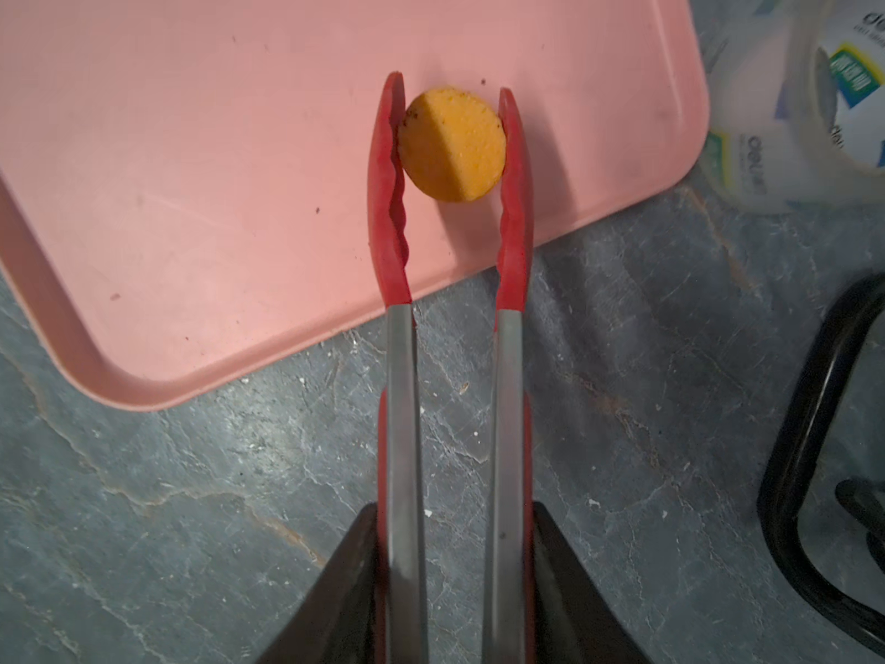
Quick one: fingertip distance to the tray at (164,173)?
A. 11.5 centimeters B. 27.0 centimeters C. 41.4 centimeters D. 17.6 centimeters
D. 17.6 centimeters
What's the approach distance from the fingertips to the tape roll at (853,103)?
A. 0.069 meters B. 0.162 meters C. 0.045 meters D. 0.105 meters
B. 0.162 meters
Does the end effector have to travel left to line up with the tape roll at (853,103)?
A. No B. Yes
A. No
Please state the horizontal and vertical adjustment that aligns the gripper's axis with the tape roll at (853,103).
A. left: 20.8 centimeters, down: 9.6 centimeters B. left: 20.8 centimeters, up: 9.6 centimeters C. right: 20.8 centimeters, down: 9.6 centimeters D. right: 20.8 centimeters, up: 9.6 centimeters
D. right: 20.8 centimeters, up: 9.6 centimeters
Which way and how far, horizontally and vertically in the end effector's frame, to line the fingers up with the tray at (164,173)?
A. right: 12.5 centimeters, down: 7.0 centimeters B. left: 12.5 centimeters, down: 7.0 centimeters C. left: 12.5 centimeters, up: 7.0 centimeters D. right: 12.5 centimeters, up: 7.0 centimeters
C. left: 12.5 centimeters, up: 7.0 centimeters
